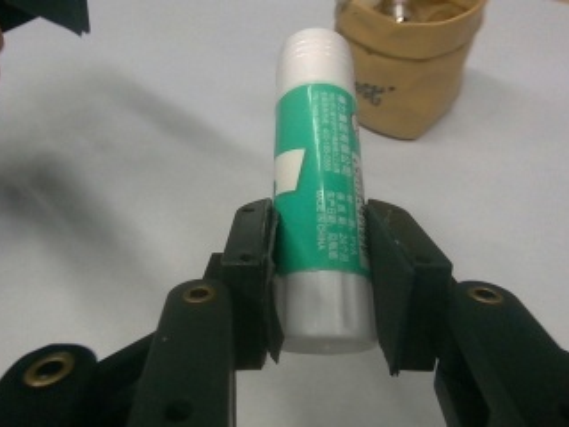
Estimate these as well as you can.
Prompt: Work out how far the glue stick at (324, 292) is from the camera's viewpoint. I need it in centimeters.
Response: 7.4 cm

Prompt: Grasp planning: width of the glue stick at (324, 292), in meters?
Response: 0.020 m

